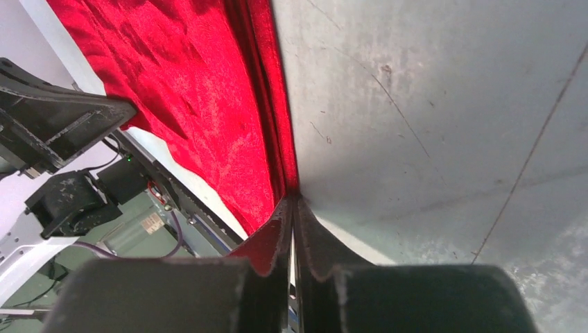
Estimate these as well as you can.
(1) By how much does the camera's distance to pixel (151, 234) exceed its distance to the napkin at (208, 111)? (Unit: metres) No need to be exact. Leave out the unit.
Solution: 0.73
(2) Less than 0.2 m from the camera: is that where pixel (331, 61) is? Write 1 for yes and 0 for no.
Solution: 1
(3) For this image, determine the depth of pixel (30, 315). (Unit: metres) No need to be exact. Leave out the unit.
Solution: 0.53
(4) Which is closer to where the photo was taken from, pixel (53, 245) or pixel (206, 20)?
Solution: pixel (206, 20)
